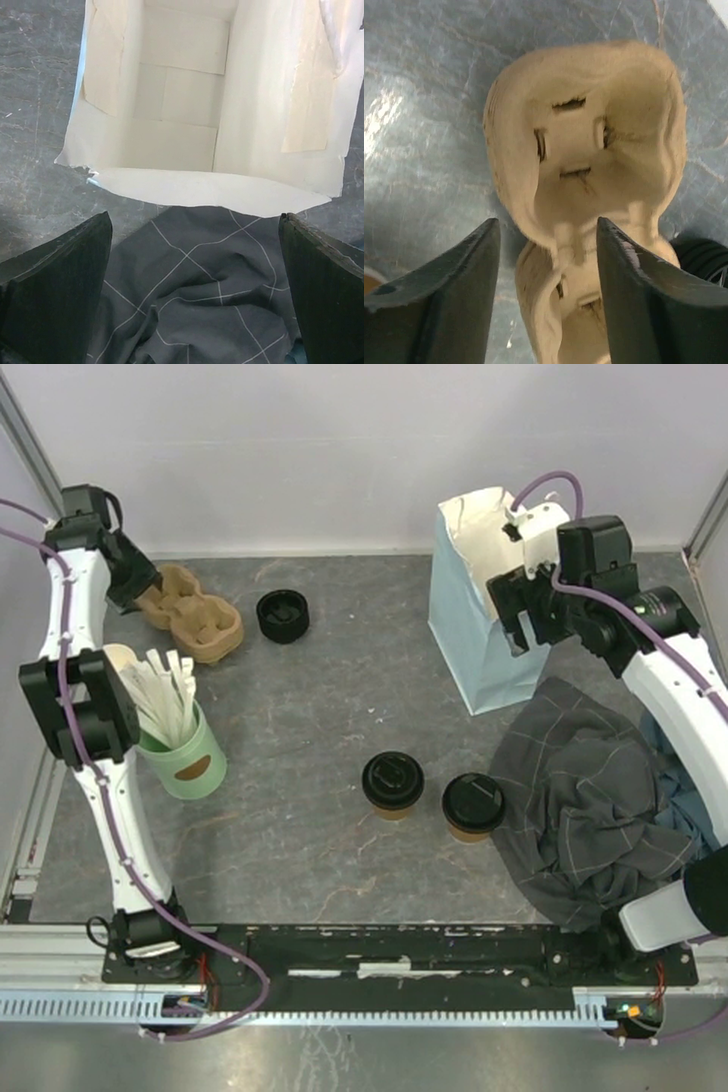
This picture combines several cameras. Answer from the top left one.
sideways offset of the paper bag at (182,98) from fingertips (centimeters; use signs: + is right) ... -1.8
finger-to-crumpled grey checked cloth at (195,296) gap (centimeters) ... 24.1
the paper bag at (182,98) approach depth from the fingertips (centimeters) ... 25.3
